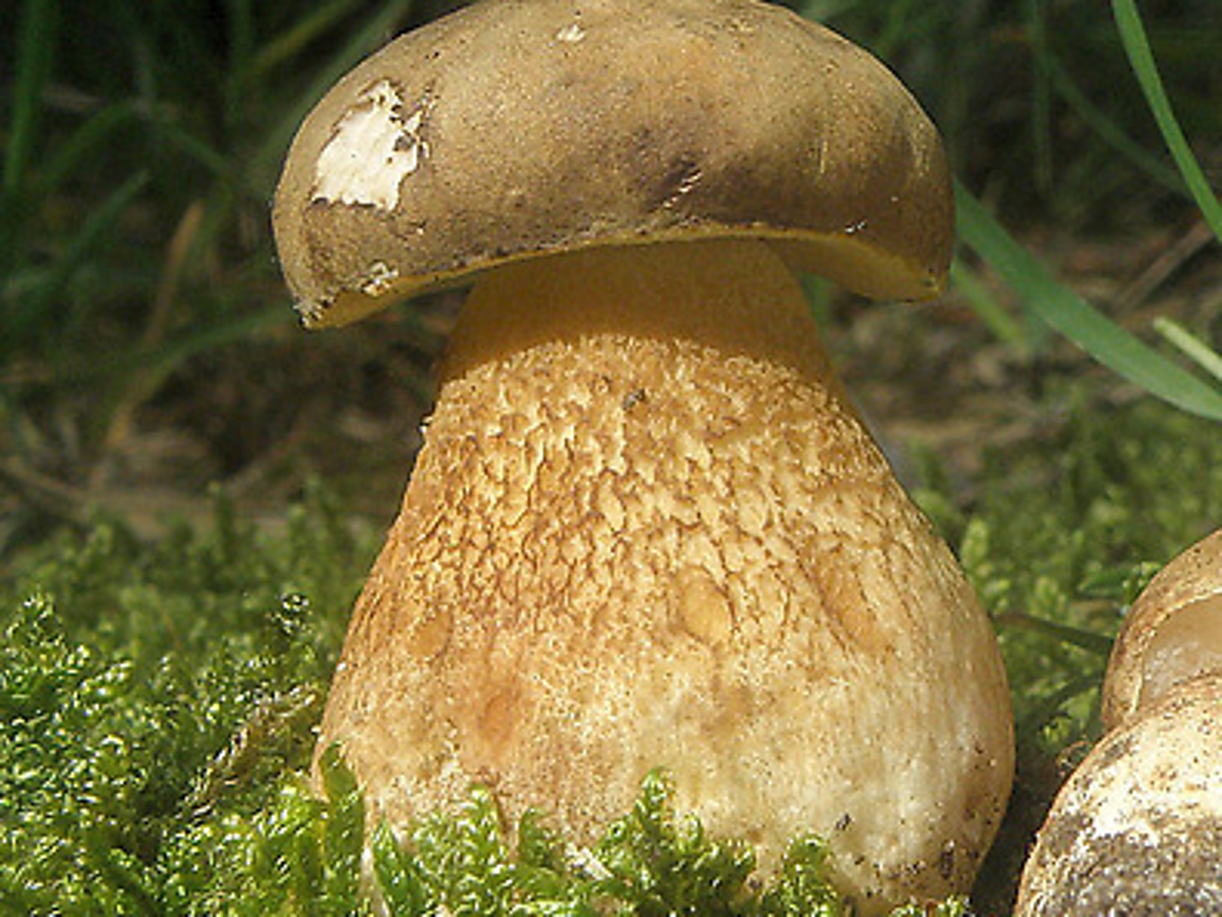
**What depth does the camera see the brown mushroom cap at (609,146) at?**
22.5cm.

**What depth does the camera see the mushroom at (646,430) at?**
24.5cm.

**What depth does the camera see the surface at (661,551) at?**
24.0cm.

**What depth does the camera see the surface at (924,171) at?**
24.8cm.

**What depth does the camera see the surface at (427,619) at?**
24.4cm.

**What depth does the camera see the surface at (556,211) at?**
22.6cm.

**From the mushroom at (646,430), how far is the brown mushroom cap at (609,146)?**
3.5cm.

